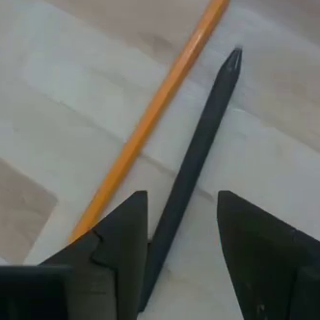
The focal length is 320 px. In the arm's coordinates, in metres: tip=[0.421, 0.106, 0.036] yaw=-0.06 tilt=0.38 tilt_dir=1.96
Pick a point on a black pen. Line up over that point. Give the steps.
Black pen: at (193, 166)
Going straight down, the gripper lands at: (191, 184)
Gap right in the picture: about 0.000 m
Gap up in the picture: about 0.009 m
Picture right, in the arm's axes = (cos(yaw), sin(yaw)) = (cos(-0.06), sin(-0.06)) = (0.998, -0.060)
Picture up, in the arm's axes = (-sin(yaw), cos(yaw)) = (0.060, 0.998)
Move = gap right * picture right + gap up * picture up = 0.000 * (0.998, -0.060) + 0.009 * (0.060, 0.998) = (0.001, 0.009) m
New position = tip + move = (0.421, 0.106) + (0.001, 0.009) = (0.422, 0.115) m
Distance to move = sqrt(0.001^2 + 0.009^2) = 0.009 m
Lined up before moving (within 0.02 m)? 0.009 < 0.02, so yes
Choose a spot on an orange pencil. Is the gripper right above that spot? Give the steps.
Orange pencil: at (157, 108)
Going straight down, the gripper lands at: (191, 184)
Gap right in the picture: about -0.017 m
Gap up in the picture: about 0.037 m
Picture right, in the arm's axes = (cos(yaw), sin(yaw)) = (cos(-0.06), sin(-0.06)) = (0.998, -0.060)
Picture up, in the arm's axes = (-sin(yaw), cos(yaw)) = (0.060, 0.998)
Move = gap right * picture right + gap up * picture up = -0.017 * (0.998, -0.060) + 0.037 * (0.060, 0.998) = (-0.015, 0.038) m
New position = tip + move = (0.421, 0.106) + (-0.015, 0.038) = (0.406, 0.144) m
Distance to move = sqrt((-0.015)^2 + 0.038^2) = 0.041 m
Lined up (within 0.02 m)? 0.041 >= 0.02, so no
